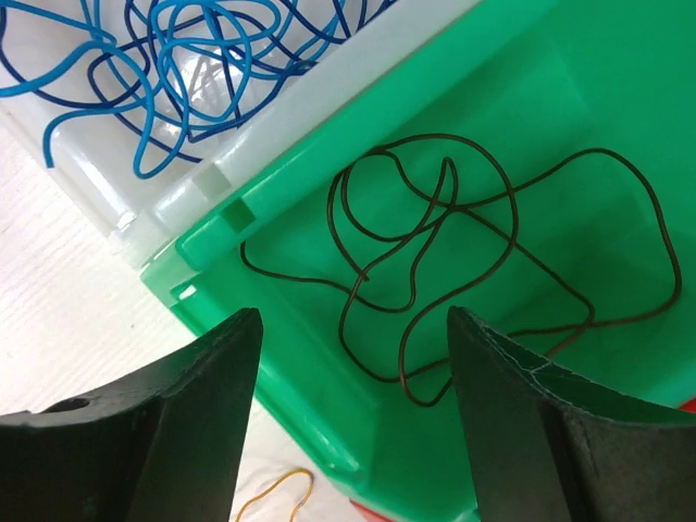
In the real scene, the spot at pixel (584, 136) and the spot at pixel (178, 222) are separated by 15.4 cm, point to point.
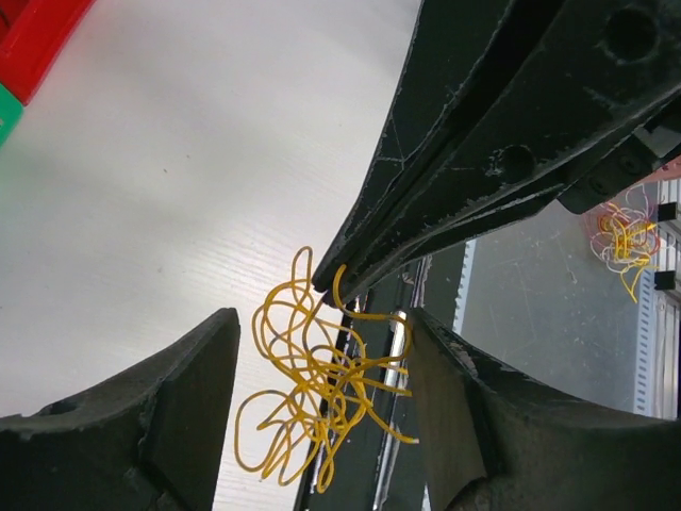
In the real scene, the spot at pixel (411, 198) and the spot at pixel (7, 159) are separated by 27.0 cm, point to point.
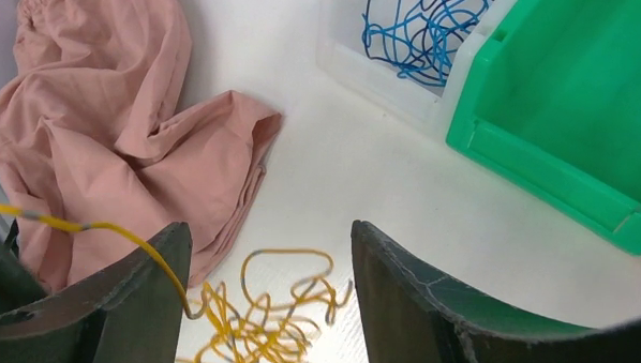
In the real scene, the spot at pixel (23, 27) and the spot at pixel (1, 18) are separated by 4.8 cm, point to point.
